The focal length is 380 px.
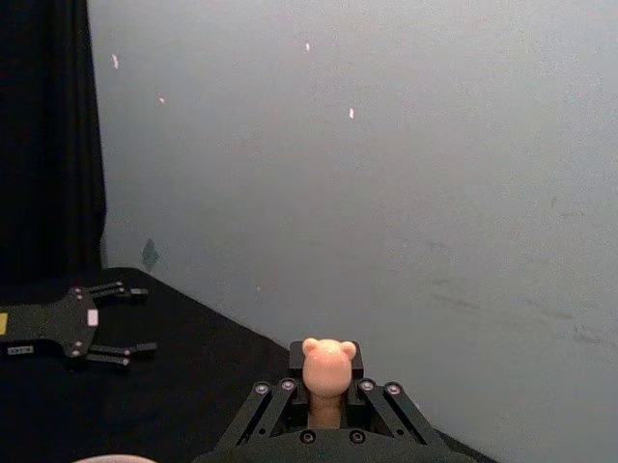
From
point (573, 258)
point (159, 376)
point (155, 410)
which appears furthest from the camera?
point (159, 376)

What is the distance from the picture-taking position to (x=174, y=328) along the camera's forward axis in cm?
62.9

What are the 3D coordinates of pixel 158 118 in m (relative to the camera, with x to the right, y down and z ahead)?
(-0.292, -0.225, 0.748)

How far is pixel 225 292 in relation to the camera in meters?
0.687

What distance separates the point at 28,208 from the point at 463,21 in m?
0.935

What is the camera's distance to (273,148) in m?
0.570

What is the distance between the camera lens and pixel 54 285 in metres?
0.743

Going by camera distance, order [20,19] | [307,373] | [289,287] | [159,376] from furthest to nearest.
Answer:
[20,19], [289,287], [159,376], [307,373]

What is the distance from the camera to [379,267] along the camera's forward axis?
483 millimetres

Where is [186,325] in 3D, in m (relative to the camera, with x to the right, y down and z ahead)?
(-0.202, 0.158, 0.639)

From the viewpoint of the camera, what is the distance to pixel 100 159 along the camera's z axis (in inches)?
36.02

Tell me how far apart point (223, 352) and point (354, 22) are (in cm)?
48.7

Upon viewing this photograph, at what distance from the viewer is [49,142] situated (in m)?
0.864

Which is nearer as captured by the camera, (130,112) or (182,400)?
(182,400)

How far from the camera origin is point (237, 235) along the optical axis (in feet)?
2.128

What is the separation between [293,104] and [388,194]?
0.194 meters

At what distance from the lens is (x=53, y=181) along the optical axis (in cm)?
88.2

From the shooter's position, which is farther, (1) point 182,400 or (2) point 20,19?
(2) point 20,19

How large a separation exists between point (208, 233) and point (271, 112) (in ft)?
0.854

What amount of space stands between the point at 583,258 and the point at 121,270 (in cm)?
84.7

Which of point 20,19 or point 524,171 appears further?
point 20,19

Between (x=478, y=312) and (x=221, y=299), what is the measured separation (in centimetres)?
44.8

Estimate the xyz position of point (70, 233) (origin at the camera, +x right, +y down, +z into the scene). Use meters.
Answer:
(-0.560, 0.005, 0.896)
